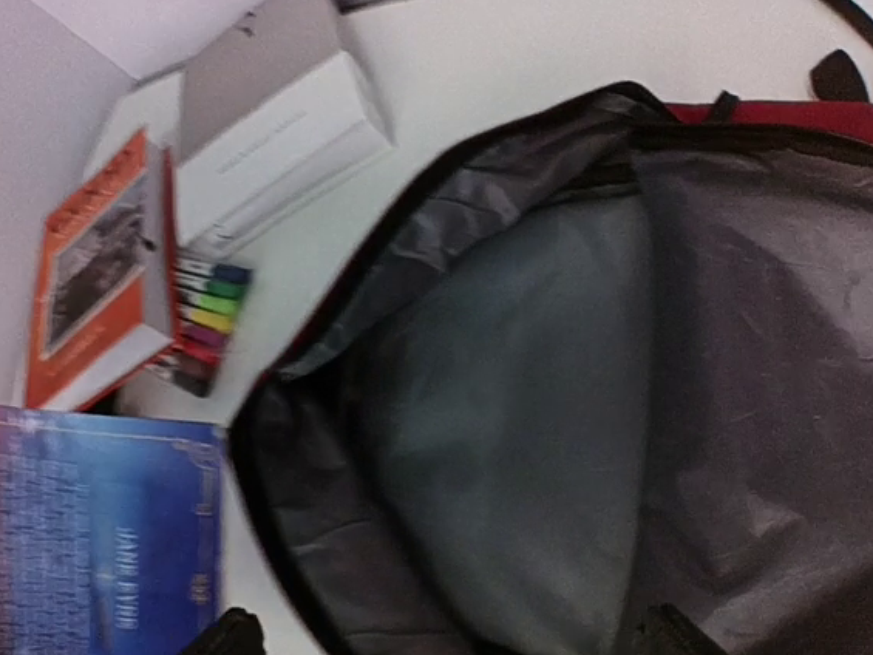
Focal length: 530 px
1. Does `assert z(the thick book at (98, 507)) >= z(the orange book at (104, 302))` pass, with z the distance along the camera's optical axis?
no
2. Hand placement for shoving the orange book at (104, 302) toward the gripper: left or right side of it, from the camera's view?
left
3. Suppose the image were accidentally flipped top-to-bottom. On which side of centre would the orange book at (104, 302) then be, left or right?
left
4. If you swept your gaze across the photo from one side edge to the other, which edge, left or right, should you start from to reach the thick book at (98, 507) as late as possible?
right
5. Suppose you list the objects from nearest to farthest relative to the camera. Is the orange book at (104, 302) listed later than the thick book at (98, 507)?
yes
